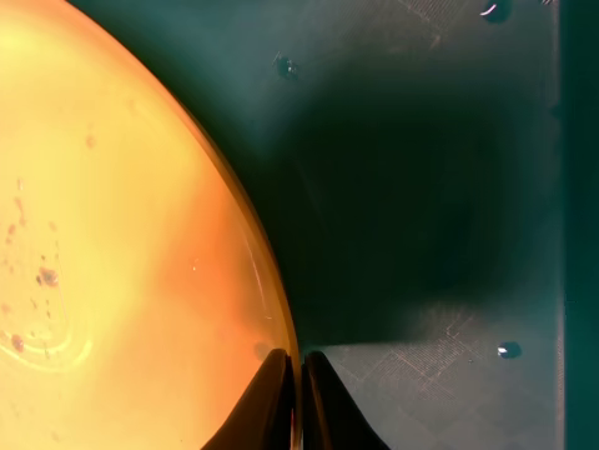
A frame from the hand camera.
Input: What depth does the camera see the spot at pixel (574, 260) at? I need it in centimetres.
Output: Maybe 8.4 centimetres.
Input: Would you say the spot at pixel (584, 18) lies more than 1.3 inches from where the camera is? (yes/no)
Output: Yes.
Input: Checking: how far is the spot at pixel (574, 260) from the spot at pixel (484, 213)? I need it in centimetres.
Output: I'd say 2.0 centimetres.
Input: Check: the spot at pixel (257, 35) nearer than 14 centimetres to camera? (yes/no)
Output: Yes.
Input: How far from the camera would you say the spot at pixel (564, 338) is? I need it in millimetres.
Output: Its depth is about 89 millimetres.
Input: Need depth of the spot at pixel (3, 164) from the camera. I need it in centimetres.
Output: That's 10.6 centimetres.
